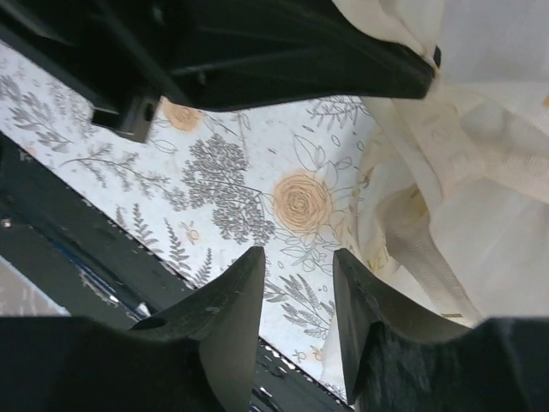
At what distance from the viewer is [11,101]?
33.1 cm

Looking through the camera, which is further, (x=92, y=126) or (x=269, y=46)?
(x=92, y=126)

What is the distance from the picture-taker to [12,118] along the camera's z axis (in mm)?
336

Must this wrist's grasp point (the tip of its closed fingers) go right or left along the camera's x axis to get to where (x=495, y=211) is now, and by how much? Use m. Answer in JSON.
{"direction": "right", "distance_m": 0.082}

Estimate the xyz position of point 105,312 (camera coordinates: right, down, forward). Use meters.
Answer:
(-0.151, 0.096, 0.340)

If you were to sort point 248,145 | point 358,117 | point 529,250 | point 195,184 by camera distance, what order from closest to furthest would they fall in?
point 529,250 → point 358,117 → point 248,145 → point 195,184

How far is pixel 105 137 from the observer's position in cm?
29.6

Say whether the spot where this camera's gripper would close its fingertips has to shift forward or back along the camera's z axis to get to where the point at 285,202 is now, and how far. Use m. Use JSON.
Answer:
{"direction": "forward", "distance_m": 0.096}

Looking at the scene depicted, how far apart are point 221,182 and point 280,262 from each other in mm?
69

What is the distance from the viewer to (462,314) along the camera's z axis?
0.13 meters

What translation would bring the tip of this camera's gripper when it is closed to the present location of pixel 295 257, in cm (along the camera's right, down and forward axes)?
(0.5, 1.5, 10.3)

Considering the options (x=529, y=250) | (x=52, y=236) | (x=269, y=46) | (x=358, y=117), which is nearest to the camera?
(x=269, y=46)

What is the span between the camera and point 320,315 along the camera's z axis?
25.3 centimetres

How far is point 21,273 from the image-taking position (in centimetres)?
37.9

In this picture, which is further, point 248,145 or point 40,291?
point 40,291

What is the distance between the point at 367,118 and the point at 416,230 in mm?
103

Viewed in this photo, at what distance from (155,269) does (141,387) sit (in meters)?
0.27

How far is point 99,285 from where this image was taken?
1.097ft

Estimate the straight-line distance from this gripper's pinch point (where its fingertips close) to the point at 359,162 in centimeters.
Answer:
9.3

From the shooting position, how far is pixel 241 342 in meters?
0.10

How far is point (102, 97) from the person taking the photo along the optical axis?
0.12m

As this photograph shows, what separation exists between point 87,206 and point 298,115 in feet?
0.67

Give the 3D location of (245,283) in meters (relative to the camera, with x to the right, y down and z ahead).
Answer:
(-0.008, 0.022, 0.104)

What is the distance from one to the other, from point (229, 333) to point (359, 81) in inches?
3.28

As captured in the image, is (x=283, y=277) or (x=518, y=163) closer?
(x=518, y=163)

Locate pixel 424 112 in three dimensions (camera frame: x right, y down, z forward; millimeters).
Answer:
(52, -32, 125)

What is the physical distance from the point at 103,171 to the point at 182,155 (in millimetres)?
79
